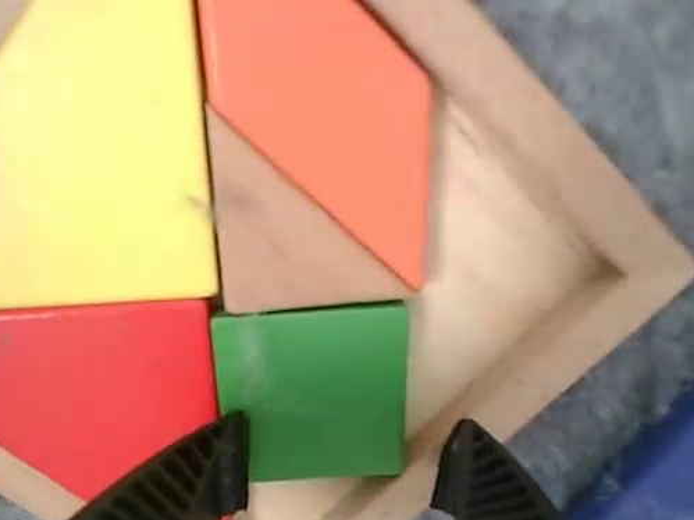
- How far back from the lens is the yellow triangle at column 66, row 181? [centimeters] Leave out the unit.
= 10.9
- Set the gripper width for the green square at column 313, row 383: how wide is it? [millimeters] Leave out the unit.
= 37
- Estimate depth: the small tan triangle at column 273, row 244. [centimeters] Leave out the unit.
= 11.4
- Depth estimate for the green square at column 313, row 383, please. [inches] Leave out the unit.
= 4.9
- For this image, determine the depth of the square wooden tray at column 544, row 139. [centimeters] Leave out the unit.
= 11.1
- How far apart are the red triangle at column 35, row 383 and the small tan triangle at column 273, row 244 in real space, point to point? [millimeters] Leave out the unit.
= 54
